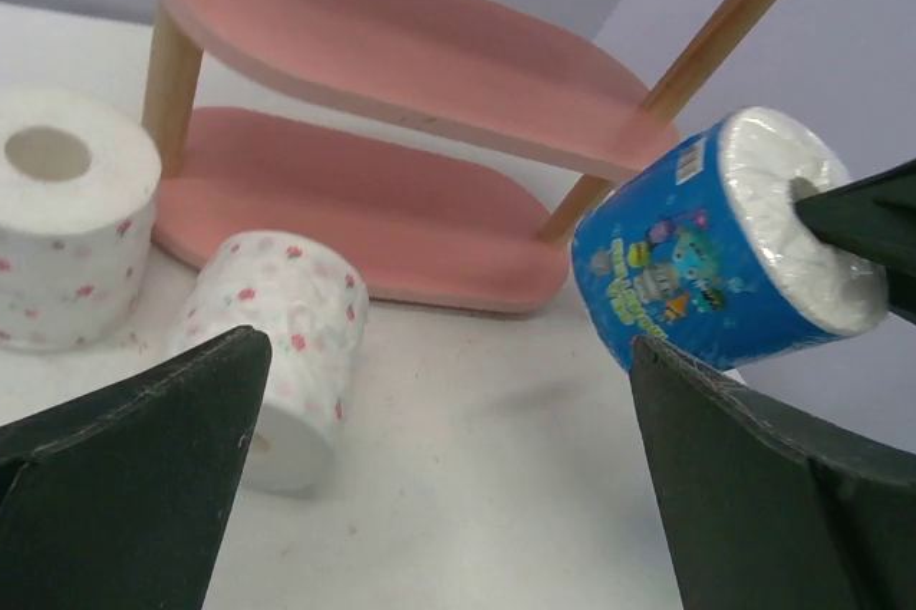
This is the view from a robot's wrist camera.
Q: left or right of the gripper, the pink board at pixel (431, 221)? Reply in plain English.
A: To grasp the pink board at pixel (431, 221), the jaws have to slide left.
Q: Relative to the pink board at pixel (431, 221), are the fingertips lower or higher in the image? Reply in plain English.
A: In the image, the fingertips appear lower than the pink board at pixel (431, 221).
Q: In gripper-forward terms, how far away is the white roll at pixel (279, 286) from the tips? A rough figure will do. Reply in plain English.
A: Along the gripper's pointing direction, the white roll at pixel (279, 286) lies ahead of the fingertips by 13 centimeters.
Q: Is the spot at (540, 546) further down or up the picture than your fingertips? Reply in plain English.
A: The spot at (540, 546) is further down in the picture.
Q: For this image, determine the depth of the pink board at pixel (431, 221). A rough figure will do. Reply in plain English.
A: The depth at the pink board at pixel (431, 221) is 56 centimeters.
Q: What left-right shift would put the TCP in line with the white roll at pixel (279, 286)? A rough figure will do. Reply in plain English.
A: The lateral move that lines the hand up with the white roll at pixel (279, 286) is 10 centimeters left.
